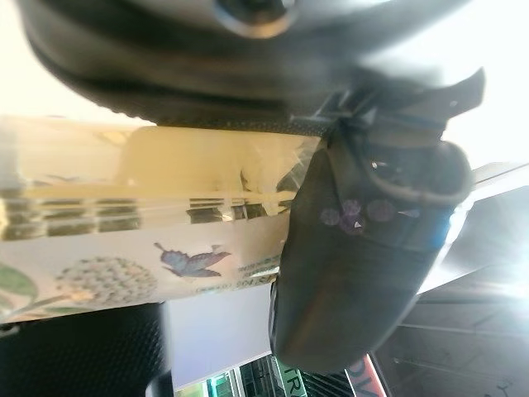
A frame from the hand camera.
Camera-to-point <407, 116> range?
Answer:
5.5 centimetres
